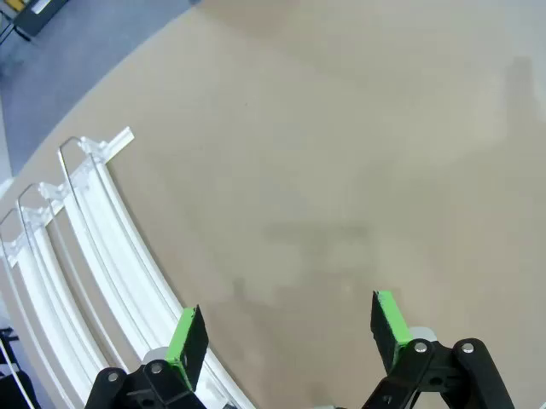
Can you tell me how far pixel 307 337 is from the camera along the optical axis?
0.236 meters

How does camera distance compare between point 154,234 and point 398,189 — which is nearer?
point 398,189

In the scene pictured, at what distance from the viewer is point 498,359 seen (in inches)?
8.20

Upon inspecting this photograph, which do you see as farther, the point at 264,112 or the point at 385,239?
the point at 264,112

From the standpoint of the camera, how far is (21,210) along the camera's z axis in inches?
11.58

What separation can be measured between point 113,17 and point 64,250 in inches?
54.00

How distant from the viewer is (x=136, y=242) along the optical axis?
0.852 ft

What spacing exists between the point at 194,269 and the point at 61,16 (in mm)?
1889

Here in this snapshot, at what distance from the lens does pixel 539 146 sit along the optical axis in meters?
0.223

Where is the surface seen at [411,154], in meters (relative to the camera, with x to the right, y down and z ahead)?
(0.112, -0.056, 0.241)

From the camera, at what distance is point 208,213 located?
0.259 m

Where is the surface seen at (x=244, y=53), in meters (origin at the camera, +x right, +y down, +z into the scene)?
(-0.034, -0.165, 0.273)

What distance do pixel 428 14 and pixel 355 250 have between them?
0.877ft

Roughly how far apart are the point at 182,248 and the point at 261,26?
234 mm

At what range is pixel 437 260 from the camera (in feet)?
0.750

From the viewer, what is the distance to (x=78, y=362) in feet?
0.841

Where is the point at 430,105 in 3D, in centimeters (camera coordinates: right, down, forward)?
(13.7, -10.4, 24.3)

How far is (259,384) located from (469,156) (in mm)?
269

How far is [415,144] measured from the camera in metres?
0.242

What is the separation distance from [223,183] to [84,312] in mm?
199
